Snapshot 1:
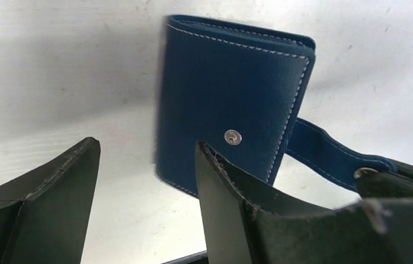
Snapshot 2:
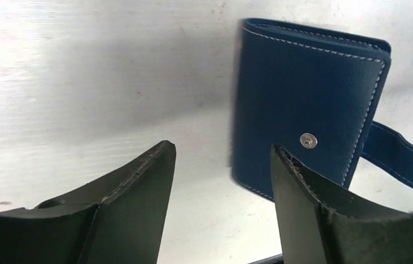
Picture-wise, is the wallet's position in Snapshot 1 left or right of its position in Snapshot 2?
left
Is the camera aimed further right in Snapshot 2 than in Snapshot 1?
no
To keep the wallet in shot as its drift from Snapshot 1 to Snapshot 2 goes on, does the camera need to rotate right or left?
right
